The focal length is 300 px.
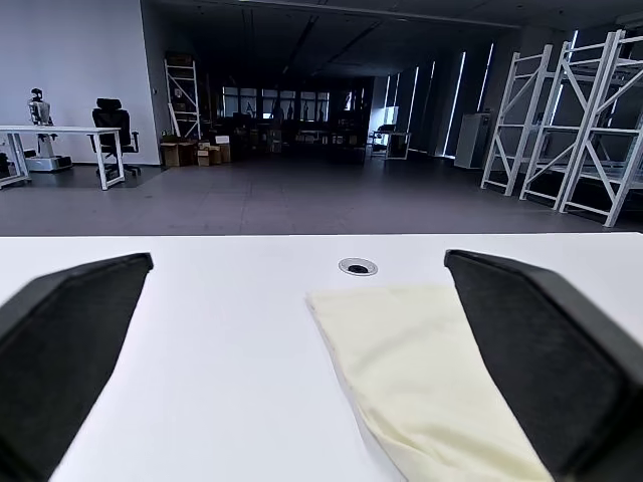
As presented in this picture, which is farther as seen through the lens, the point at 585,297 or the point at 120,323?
the point at 120,323

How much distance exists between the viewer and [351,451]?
22.8cm

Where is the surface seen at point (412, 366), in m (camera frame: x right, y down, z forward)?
(0.094, 0.114, 0.311)

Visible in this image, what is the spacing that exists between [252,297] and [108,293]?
340mm

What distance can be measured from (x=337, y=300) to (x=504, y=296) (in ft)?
1.143

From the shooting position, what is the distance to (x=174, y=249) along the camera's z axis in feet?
1.726

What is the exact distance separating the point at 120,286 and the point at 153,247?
0.502m

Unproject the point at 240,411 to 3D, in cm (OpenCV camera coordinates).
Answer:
(-6.6, 13.1, 25.3)

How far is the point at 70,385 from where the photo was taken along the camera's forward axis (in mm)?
62

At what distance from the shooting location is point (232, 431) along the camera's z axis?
23.7 centimetres

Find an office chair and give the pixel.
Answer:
(114, 116)

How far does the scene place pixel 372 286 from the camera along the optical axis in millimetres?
453

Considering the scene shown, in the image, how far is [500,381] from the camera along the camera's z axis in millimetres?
74

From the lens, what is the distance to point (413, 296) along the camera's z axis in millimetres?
434

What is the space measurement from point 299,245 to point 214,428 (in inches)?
14.46

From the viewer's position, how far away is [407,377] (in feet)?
0.976

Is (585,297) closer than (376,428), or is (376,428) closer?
(585,297)
